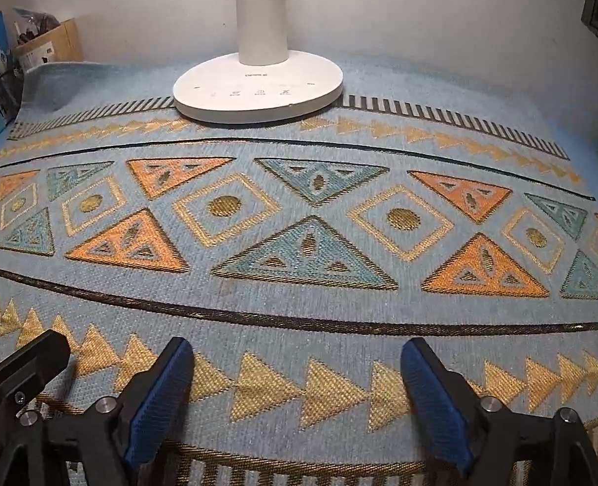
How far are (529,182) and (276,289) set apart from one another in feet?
0.715

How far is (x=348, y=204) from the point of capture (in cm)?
16.7

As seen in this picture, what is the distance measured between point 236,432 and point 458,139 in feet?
0.826

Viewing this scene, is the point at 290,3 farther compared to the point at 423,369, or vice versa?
the point at 290,3

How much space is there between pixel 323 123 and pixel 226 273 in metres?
0.142

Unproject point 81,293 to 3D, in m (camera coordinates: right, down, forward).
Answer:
(-0.115, 0.025, 0.130)

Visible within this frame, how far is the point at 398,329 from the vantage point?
123 millimetres

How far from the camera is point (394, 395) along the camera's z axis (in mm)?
105

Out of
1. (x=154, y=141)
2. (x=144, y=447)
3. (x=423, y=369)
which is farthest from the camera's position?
(x=154, y=141)

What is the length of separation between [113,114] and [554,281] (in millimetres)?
396

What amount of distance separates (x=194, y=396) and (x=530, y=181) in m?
0.272

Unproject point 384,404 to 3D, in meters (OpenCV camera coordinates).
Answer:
(0.034, 0.062, 0.103)

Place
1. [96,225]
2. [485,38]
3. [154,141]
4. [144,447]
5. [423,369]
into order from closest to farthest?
1. [144,447]
2. [423,369]
3. [96,225]
4. [154,141]
5. [485,38]

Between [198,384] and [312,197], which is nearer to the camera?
[198,384]

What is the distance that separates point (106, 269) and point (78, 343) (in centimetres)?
4.4

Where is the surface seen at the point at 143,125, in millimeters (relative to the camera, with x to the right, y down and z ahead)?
(-135, -104, 227)

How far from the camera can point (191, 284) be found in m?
0.135

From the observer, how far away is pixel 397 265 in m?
0.143

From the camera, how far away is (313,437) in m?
0.096

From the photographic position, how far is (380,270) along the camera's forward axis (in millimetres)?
141

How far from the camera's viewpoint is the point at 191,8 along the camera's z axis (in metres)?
0.267

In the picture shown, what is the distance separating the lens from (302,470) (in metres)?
0.088

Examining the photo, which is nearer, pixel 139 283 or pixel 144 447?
pixel 144 447
